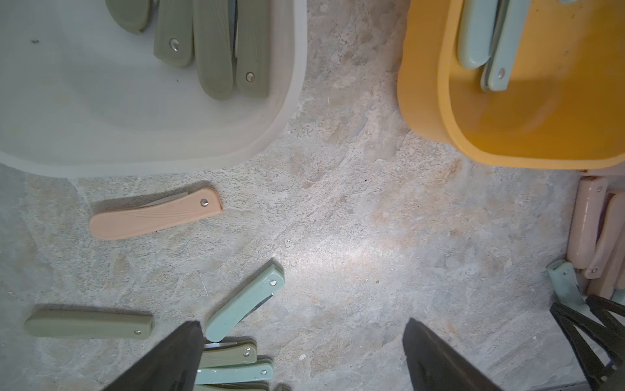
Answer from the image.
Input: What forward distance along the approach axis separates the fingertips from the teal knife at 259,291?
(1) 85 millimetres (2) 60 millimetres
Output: (1)
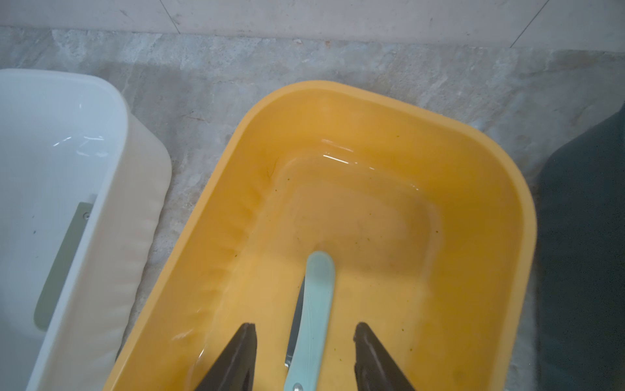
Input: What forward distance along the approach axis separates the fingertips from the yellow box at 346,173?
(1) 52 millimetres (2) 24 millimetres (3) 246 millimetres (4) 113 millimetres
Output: (4)
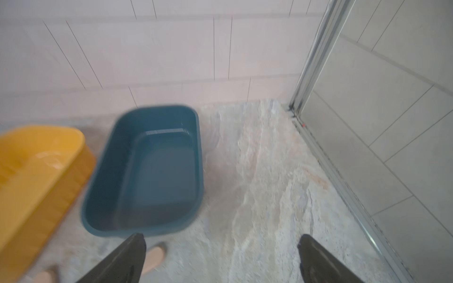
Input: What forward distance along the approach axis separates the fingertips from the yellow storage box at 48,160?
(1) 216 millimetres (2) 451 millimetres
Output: (1)
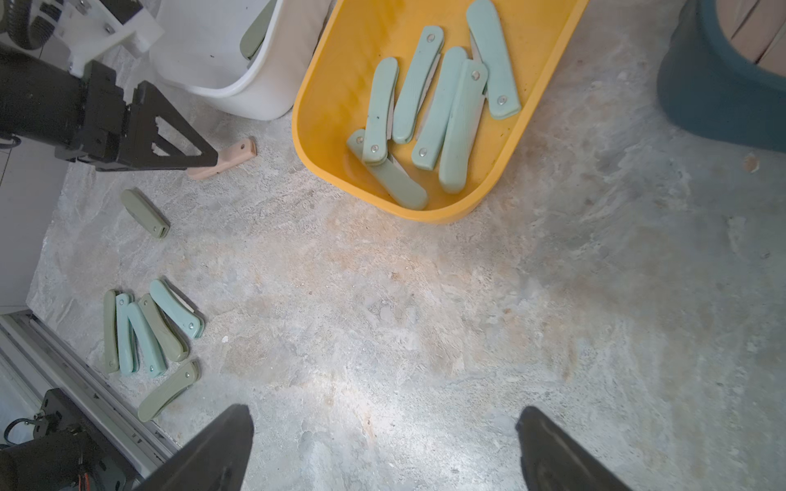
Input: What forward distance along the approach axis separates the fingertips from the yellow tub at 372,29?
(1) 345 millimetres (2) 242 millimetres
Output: (2)
